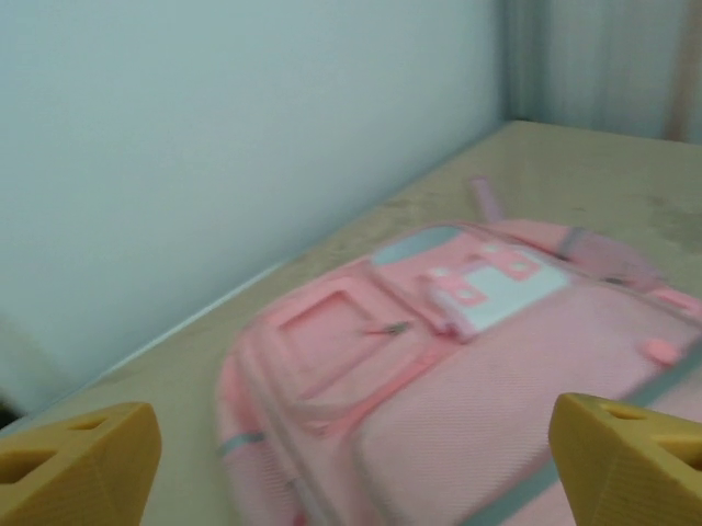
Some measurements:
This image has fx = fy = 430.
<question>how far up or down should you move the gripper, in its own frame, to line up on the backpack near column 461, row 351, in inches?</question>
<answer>down 4.4 inches</answer>
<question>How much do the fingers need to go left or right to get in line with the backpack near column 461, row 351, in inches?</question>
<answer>right 3.0 inches</answer>
